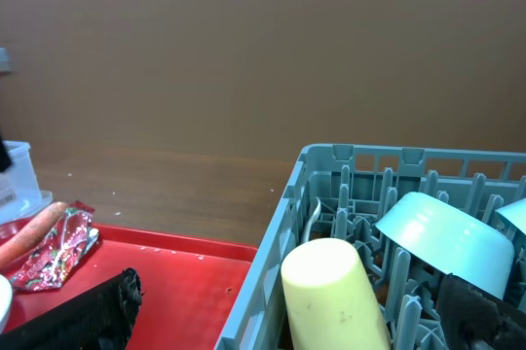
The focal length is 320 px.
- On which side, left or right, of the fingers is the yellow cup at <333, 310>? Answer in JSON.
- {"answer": "right"}
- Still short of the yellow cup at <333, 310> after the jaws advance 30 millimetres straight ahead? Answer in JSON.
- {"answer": true}
